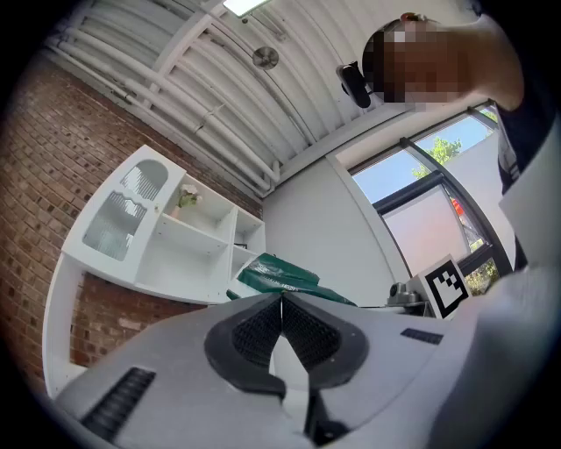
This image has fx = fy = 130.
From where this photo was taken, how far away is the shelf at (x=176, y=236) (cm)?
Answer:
64 cm.
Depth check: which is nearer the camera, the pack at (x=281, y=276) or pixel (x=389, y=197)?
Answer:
The pack at (x=281, y=276).
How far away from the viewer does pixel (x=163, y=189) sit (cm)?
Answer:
54 cm.
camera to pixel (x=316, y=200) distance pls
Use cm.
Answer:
140 cm.
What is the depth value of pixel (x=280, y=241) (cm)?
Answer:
147 cm.
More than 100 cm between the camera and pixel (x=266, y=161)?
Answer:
Yes.
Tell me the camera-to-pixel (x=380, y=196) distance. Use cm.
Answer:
133 cm.
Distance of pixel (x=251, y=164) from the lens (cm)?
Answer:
150 cm.
